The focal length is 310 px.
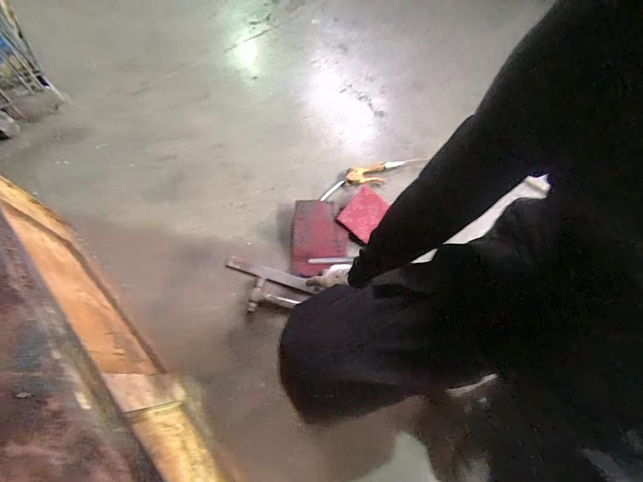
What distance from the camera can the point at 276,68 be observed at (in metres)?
1.038

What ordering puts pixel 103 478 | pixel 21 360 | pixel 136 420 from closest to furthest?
1. pixel 103 478
2. pixel 21 360
3. pixel 136 420

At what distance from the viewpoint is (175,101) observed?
39.18 inches

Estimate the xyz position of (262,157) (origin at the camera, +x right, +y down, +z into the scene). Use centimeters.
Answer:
(-18.3, -25.9, 94.6)

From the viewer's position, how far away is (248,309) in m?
0.753

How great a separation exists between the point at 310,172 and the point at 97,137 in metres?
0.662

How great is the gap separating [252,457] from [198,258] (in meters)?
0.478

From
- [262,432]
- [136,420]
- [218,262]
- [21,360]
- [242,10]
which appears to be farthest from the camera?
[242,10]

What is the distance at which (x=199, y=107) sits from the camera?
99.2 centimetres

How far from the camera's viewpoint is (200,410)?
65.5 cm

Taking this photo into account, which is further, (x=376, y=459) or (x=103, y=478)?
(x=376, y=459)

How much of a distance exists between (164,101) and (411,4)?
970 mm

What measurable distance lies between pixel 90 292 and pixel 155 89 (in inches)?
28.93

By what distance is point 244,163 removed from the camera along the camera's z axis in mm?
928

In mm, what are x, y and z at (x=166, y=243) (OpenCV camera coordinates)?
(-418, 6, 819)

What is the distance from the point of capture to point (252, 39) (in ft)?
3.529

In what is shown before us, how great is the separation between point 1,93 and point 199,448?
96.7 centimetres

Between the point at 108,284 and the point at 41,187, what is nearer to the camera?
the point at 108,284

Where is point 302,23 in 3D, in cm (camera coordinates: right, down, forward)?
(-6.5, -74.2, 104.7)

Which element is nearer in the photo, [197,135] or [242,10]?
[197,135]

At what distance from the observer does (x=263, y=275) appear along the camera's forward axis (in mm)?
808

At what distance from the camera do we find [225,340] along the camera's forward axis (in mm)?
730

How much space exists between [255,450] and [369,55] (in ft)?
3.971
